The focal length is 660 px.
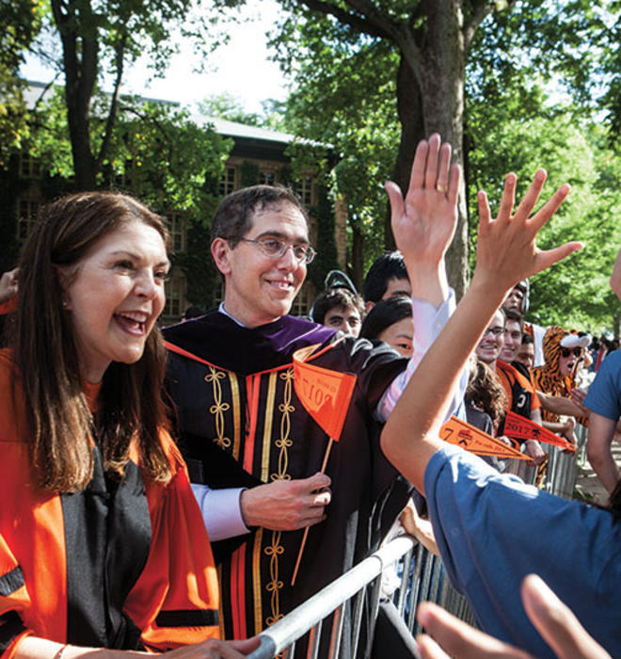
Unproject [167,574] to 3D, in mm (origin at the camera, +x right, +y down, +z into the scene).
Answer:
(-421, 725, 1944)

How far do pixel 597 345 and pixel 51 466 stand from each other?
1178 inches

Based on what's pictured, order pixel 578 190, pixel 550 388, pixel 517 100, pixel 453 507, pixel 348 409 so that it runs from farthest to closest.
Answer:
pixel 578 190
pixel 517 100
pixel 550 388
pixel 348 409
pixel 453 507

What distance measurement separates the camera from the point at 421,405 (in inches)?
58.1

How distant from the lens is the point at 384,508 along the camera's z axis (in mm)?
2639

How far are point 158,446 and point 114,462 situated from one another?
0.66ft

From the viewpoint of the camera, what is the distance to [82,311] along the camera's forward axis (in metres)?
1.87

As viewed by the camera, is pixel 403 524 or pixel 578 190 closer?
pixel 403 524

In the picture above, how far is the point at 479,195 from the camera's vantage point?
150cm

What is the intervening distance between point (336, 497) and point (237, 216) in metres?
1.24

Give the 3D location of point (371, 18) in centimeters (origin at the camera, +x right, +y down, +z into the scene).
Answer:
(106, -541, 1144)

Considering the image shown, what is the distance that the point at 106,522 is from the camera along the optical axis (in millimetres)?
1787

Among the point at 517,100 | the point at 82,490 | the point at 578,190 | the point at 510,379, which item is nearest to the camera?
the point at 82,490

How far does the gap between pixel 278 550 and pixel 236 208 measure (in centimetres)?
142

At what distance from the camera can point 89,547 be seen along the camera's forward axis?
172 cm

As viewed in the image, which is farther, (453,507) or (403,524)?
(403,524)

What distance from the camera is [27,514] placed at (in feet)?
5.32

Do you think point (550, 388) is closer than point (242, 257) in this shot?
No

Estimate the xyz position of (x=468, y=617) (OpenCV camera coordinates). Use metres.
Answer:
(0.87, 1.59, 3.63)

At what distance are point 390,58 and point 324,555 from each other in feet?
51.4

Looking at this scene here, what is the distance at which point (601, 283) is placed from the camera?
3297 cm

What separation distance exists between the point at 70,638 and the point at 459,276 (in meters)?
8.67

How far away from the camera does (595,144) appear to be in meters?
41.7
